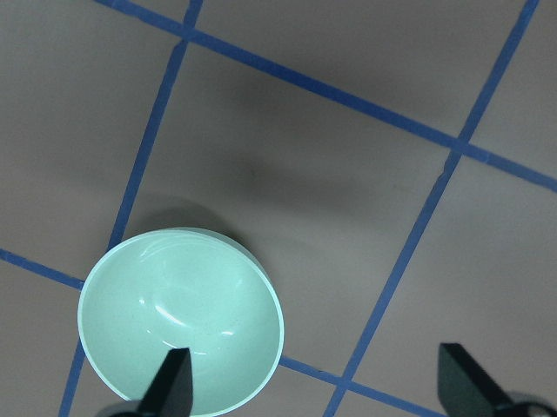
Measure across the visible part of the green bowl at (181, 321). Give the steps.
Physical size ≈ 15.1 cm
Edge pixels: (81, 292), (282, 345)
Size in the image = √((282 - 81)² + (345 - 292)²) = 208 px
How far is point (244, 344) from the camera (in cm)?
33.9
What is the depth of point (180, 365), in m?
0.13
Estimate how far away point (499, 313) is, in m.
0.35
